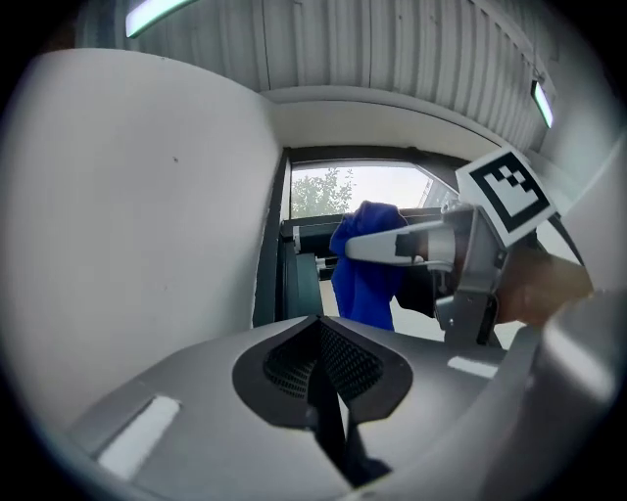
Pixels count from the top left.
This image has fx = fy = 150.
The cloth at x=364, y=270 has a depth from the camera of 5.8 in.
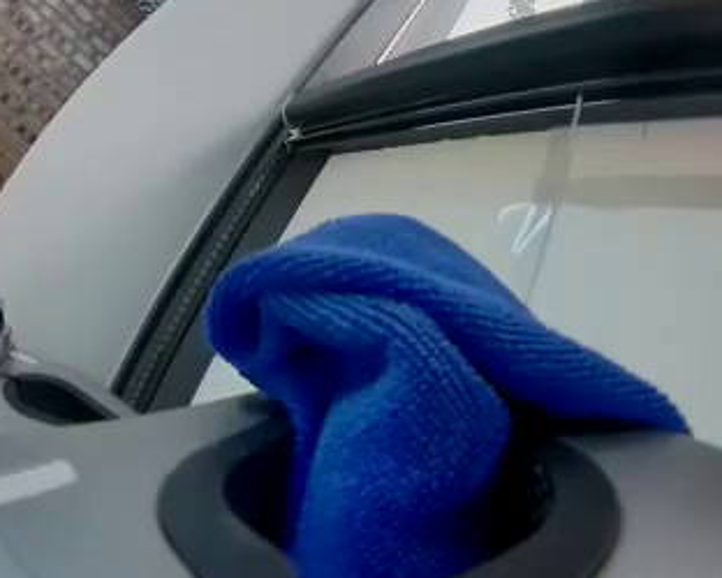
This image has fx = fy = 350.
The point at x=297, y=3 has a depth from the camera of 21.7 in.
